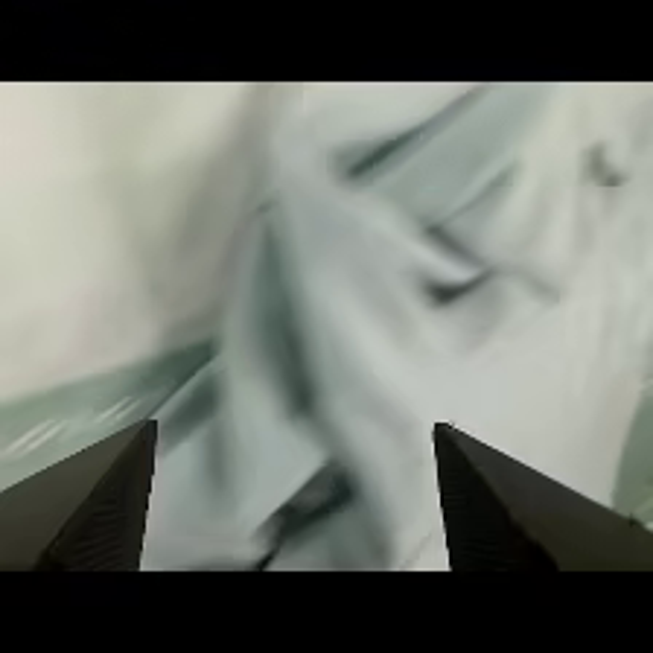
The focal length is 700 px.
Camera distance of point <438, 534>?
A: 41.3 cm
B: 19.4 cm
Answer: A
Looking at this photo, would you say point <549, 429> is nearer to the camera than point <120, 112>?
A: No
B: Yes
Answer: A
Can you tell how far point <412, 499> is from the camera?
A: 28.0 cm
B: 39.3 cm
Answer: B
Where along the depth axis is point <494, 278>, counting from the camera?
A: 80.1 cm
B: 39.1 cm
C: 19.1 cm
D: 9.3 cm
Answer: B
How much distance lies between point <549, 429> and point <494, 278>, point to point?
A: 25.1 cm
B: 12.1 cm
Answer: B
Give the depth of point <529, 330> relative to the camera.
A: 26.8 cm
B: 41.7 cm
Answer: B
